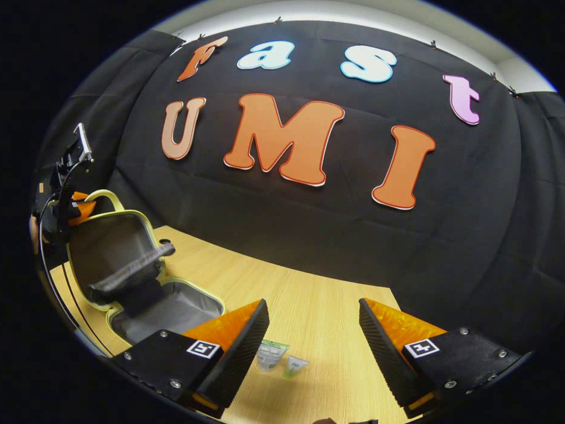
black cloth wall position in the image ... (466,235)
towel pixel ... no towel visible
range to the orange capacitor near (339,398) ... not in the image
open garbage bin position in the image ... can't see any open garbage bin
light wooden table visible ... yes
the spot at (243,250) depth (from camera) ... 0.735m
